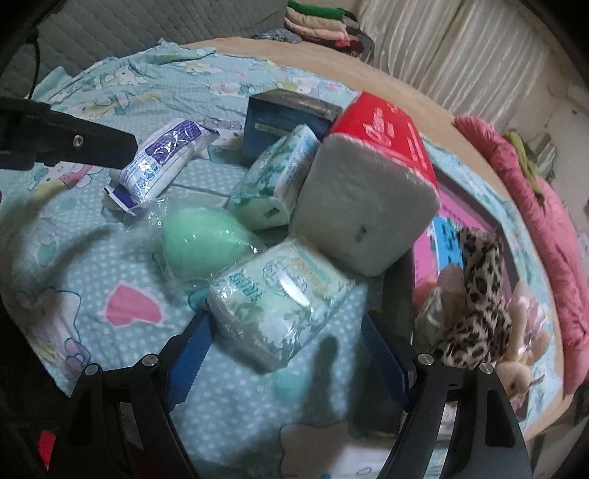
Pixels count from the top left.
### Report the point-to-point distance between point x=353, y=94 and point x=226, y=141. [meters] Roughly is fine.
0.41 m.

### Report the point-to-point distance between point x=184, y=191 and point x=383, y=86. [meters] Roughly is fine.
0.92 m.

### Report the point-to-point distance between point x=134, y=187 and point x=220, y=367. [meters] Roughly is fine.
0.13 m.

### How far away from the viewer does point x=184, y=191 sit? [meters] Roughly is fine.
0.16 m.

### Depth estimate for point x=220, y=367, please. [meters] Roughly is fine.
0.10 m.

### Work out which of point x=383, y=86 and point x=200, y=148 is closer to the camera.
Point x=200, y=148.

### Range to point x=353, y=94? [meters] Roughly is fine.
0.43 m.

